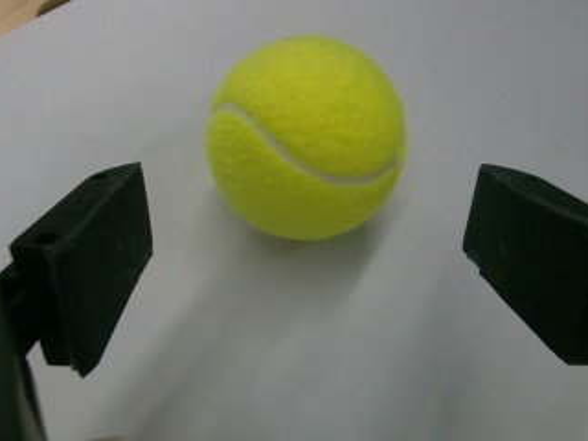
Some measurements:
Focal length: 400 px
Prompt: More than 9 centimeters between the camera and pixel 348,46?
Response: yes

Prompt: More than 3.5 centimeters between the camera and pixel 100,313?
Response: yes

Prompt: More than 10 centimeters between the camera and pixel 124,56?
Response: yes

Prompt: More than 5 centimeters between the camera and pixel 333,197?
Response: yes

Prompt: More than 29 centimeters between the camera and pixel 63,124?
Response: no

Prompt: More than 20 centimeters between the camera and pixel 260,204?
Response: no

